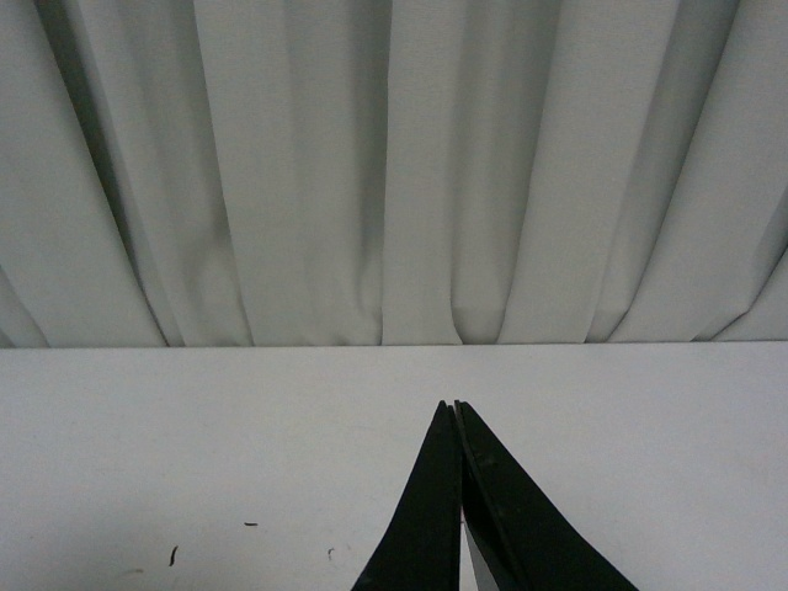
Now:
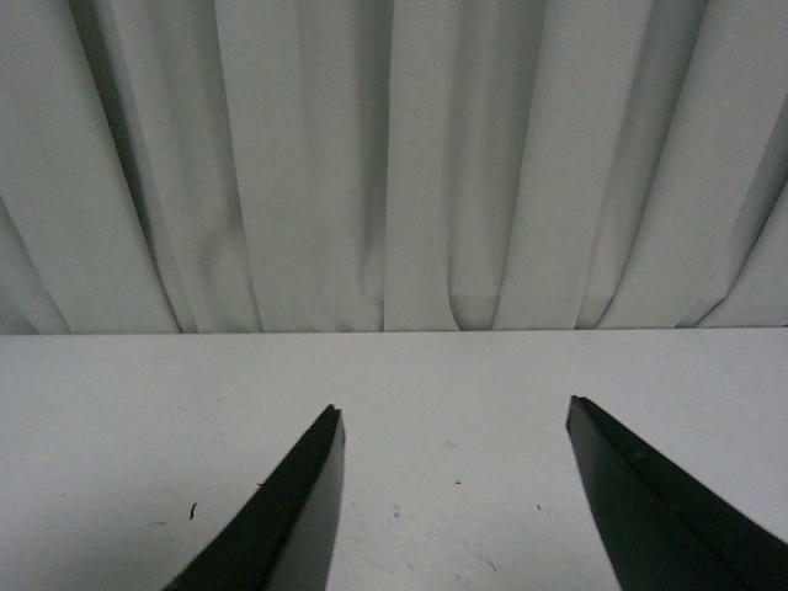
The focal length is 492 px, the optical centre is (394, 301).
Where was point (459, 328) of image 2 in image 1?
[463, 341]
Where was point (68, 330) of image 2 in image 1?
[47, 344]
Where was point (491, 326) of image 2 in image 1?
[497, 340]
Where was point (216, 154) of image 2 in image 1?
[198, 159]
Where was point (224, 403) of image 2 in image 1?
[211, 427]
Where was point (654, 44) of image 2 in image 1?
[681, 40]
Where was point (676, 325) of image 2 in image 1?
[693, 339]
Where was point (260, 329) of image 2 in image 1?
[250, 343]
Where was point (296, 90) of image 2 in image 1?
[284, 91]
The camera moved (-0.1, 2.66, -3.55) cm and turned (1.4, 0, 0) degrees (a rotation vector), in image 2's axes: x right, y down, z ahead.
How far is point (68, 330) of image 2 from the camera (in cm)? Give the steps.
Same point in image 1: (47, 344)
Lens distortion: small
With the camera's turn undone = (47, 344) rotated by (-1.4, 0, 0) degrees = (46, 356)
Parallax in y = 356 - 330 = 26 px
Pixels from centre = 356 - 301 = 55 px
Depth = (focal length * move down - pixels from centre * move ahead) / parallax = (492 * 2.66 - 55 * (-3.55)) / 26 = (1308.72 - (-195.25)) / 26 = 1503.97 / 26 = 57.8 cm
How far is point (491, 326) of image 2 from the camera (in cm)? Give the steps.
Same point in image 1: (497, 340)
Lens distortion: small
With the camera's turn undone = (497, 340) rotated by (-1.4, 0, 0) degrees = (497, 352)
Parallax in y = 352 - 326 = 26 px
Pixels from centre = 352 - 301 = 51 px
Depth = (focal length * move down - pixels from centre * move ahead) / parallax = (492 * 2.66 - 51 * (-3.55)) / 26 = (1308.72 - (-181.05)) / 26 = 1489.77 / 26 = 57.3 cm
